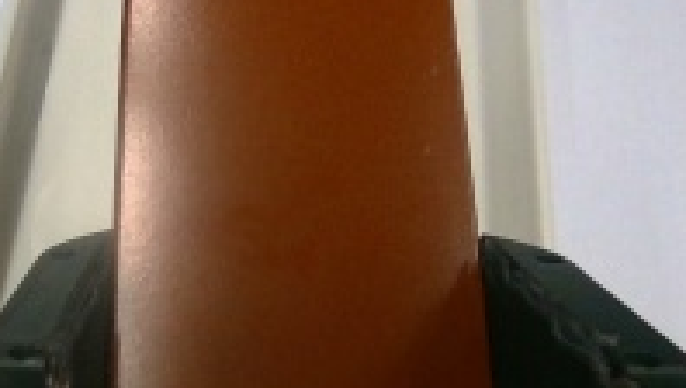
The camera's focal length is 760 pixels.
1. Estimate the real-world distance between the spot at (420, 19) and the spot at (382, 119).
16 millimeters
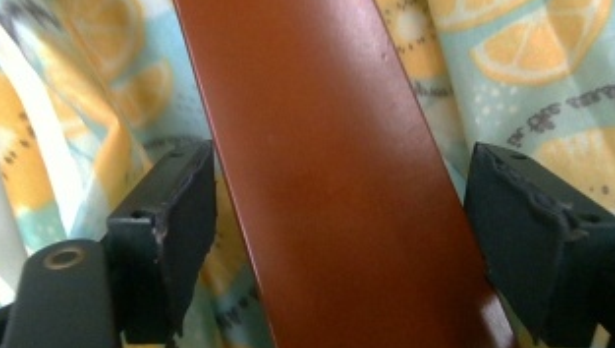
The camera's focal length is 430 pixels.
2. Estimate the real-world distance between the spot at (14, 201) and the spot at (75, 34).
66 millimeters
